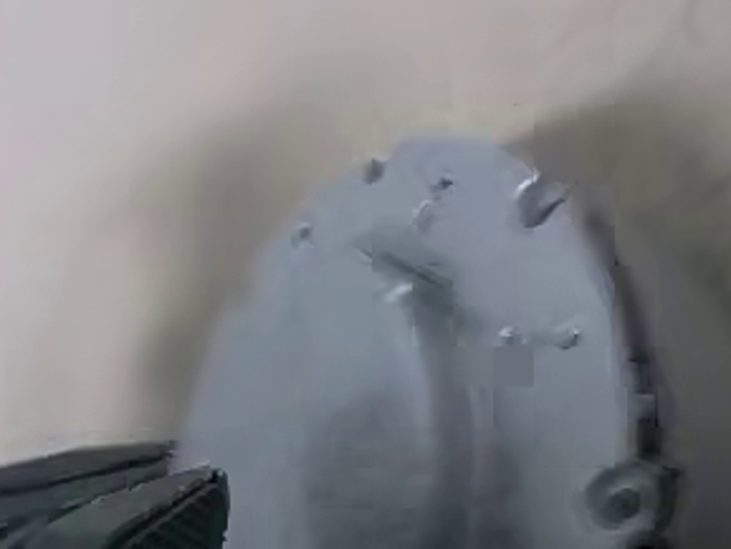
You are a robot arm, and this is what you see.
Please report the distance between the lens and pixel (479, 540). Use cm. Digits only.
10.3
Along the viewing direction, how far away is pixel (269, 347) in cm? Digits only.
13.1
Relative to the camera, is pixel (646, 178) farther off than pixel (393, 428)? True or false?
true
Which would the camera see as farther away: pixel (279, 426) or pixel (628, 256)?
pixel (279, 426)
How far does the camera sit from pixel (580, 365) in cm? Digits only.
9.8
